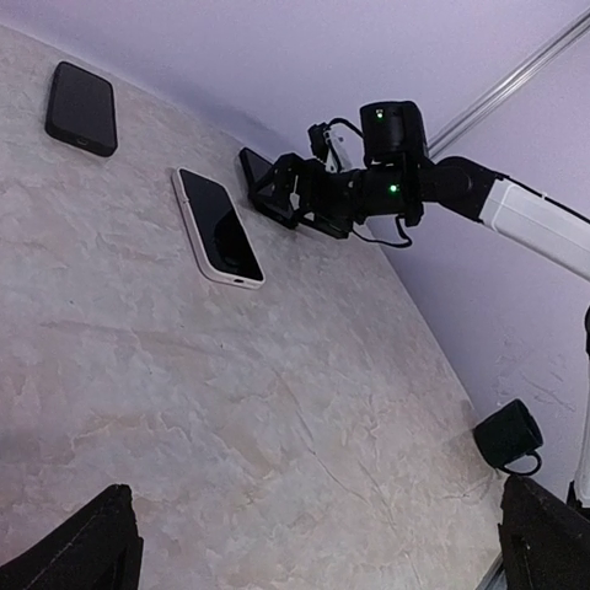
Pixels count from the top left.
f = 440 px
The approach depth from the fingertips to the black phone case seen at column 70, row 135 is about 0.30 m.
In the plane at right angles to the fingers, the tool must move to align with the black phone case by 0.22 m left and 0.07 m up.
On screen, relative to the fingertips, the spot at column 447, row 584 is lower.
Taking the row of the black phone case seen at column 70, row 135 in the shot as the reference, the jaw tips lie below it.
